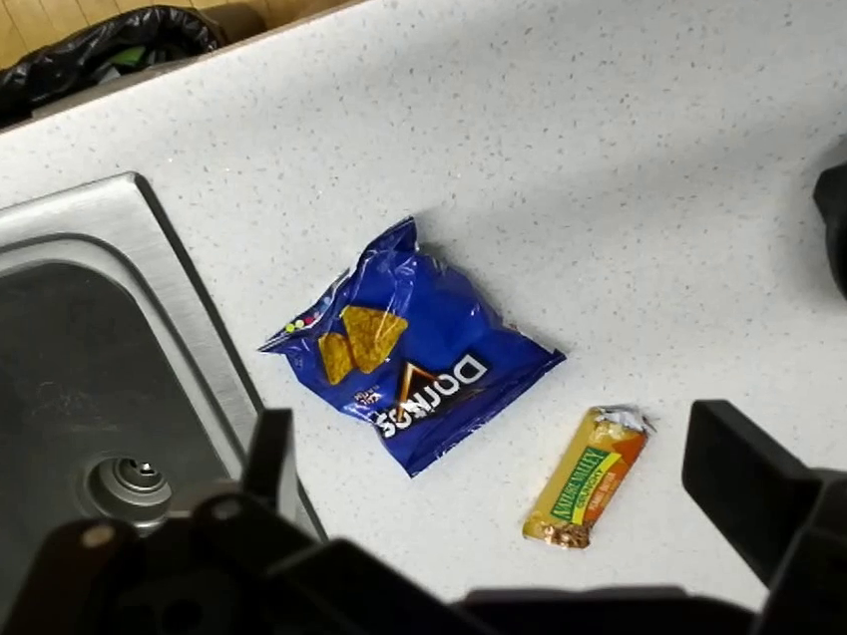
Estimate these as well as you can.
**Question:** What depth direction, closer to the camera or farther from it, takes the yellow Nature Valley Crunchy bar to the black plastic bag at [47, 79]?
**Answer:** Farther.

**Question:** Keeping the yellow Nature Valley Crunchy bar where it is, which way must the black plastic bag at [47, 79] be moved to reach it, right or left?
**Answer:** Right.

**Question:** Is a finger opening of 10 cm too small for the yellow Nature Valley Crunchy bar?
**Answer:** No.

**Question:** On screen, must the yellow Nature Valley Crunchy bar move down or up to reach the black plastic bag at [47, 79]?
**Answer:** Up.

